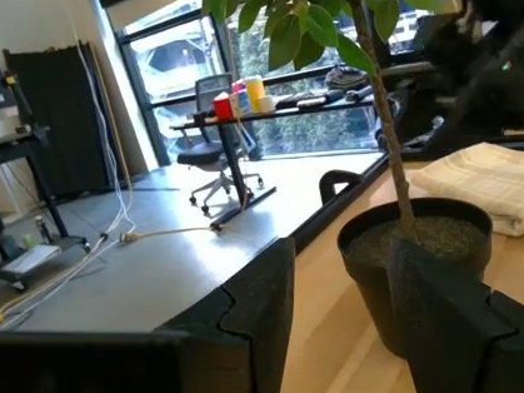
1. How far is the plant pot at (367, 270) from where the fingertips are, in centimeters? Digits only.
18.7
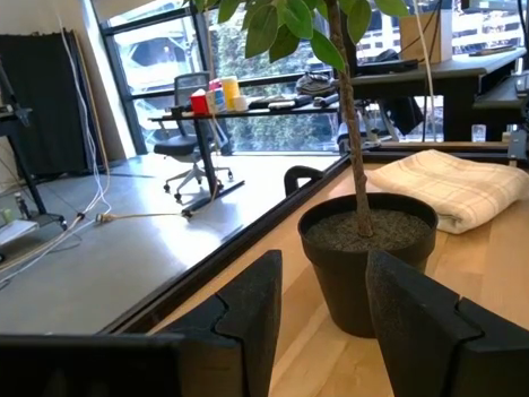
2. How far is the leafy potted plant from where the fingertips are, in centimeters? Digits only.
22.4
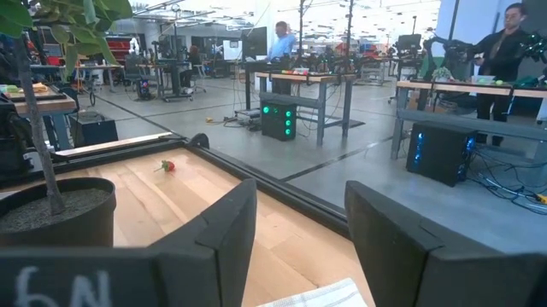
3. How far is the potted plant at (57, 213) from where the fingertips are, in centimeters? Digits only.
34.1
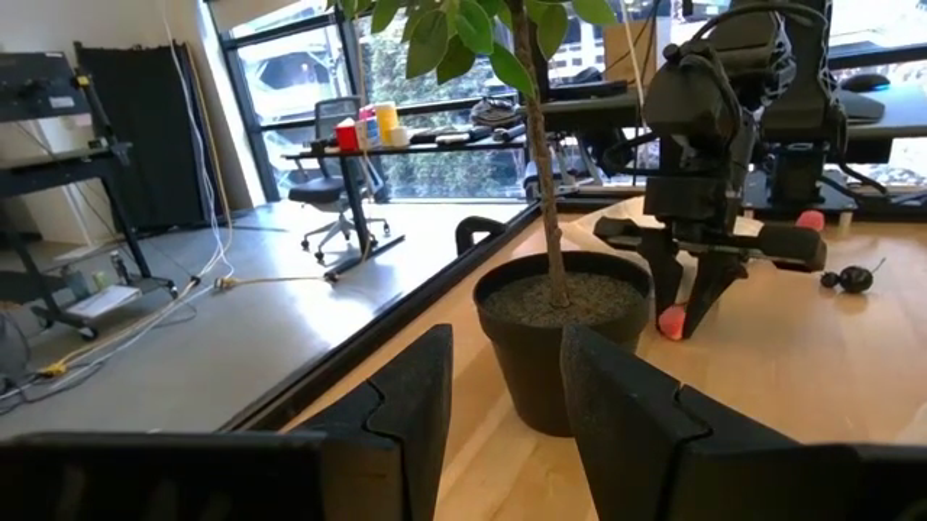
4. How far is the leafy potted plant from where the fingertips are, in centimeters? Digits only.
22.5
